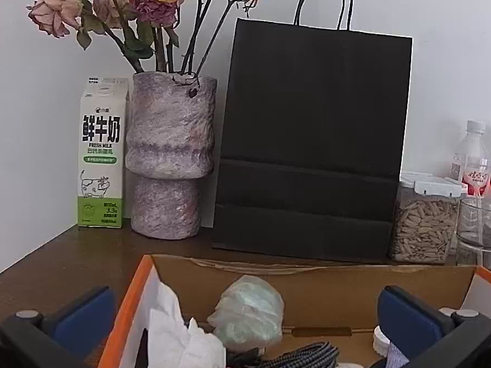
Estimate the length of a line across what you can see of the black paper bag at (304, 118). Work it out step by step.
Real size ≈ 25.0 cm
Edge pixels: (225, 110), (404, 129)
Apparent size = √((404 - 225)² + (129 - 110)²) = 180 px
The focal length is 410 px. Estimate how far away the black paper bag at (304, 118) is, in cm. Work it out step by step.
Depth = focal length · real size / apparent size = 410 · 25.0 / 180 = 56.9 cm
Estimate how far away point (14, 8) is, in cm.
66.1
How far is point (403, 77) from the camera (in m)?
0.524
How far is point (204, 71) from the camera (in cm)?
64.9
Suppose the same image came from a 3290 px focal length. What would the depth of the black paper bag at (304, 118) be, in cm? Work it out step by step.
Depth = focal length · real size / apparent size = 3290 · 25.0 / 180 = 456.9 cm
